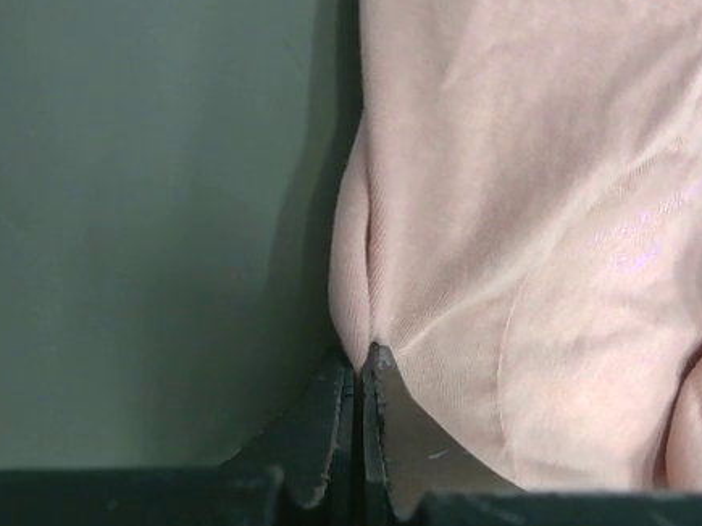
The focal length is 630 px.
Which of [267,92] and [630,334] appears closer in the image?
[267,92]

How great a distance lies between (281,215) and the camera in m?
0.136

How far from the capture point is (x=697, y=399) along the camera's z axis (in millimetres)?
193

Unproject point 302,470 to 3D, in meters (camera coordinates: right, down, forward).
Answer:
(-0.006, 0.025, 0.077)

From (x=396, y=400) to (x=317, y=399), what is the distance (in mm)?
13

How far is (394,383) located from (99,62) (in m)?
0.079

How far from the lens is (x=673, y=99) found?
177 mm

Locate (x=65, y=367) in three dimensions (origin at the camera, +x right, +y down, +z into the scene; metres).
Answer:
(-0.053, 0.019, 0.116)

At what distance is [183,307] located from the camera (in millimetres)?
126

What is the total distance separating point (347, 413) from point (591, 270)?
0.100 meters

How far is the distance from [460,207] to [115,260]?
7.8 centimetres

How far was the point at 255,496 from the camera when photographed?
0.035 metres

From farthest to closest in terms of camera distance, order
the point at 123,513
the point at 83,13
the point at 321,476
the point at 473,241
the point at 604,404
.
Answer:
the point at 604,404, the point at 473,241, the point at 83,13, the point at 321,476, the point at 123,513

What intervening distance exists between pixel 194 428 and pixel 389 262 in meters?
0.055

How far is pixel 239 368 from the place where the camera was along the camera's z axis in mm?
134

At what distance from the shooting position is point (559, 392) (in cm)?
16.8

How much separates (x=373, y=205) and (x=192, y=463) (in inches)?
2.65

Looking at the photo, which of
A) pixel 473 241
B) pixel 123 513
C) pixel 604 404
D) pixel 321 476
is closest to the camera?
pixel 123 513

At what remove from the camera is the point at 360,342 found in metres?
0.135

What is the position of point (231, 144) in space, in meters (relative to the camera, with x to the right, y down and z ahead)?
(-0.024, -0.024, 0.129)

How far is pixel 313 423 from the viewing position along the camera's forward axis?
9.5cm

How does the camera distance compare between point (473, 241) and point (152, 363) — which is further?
point (473, 241)

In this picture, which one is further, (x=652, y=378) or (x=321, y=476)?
(x=652, y=378)
